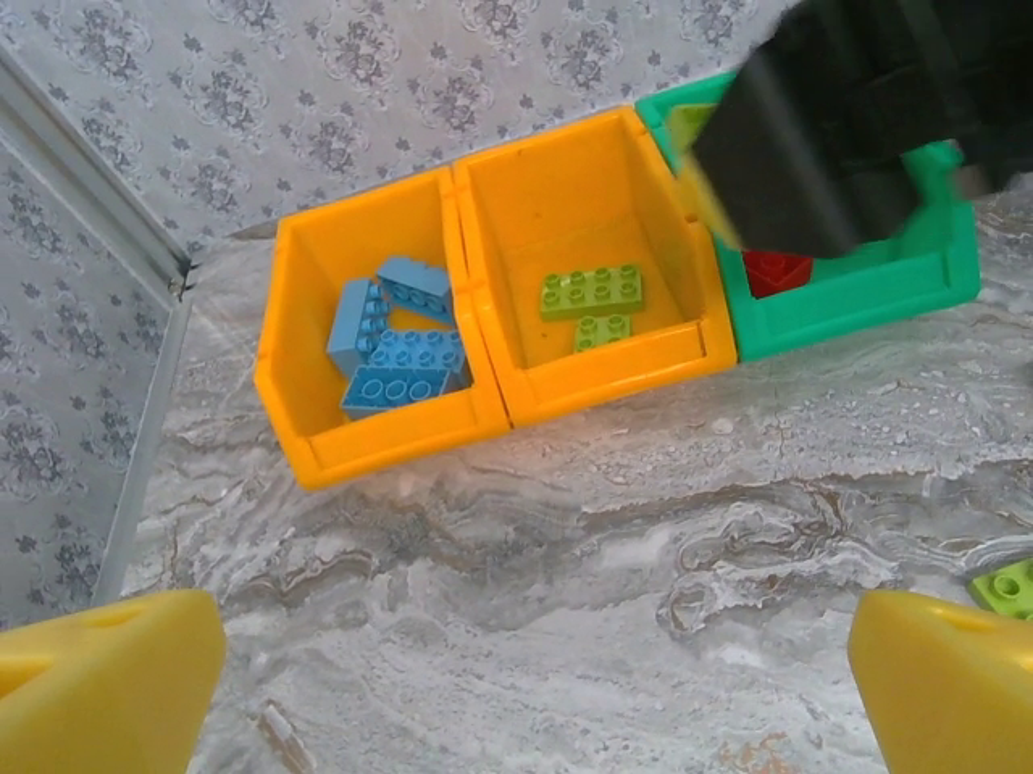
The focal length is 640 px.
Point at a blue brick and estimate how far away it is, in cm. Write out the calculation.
Location: (363, 310)
Opposite edges: (346, 377), (372, 280)
Size in pixels = sqrt((372 - 346)**2 + (377 - 280)**2) = 100 px
Actual size ~ 6.9 cm
Depth = focal length * actual size / size in pixels = 640 * 6.9 / 100 = 44.2 cm
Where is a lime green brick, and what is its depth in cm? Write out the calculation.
Location: (604, 291)
Opposite edges: (541, 298), (641, 288)
Size in pixels = sqrt((641 - 541)**2 + (298 - 288)**2) = 100 px
Actual size ~ 6.3 cm
Depth = focal length * actual size / size in pixels = 640 * 6.3 / 100 = 40.3 cm
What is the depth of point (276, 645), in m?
0.322
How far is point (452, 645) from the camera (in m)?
0.300
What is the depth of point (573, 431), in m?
0.355
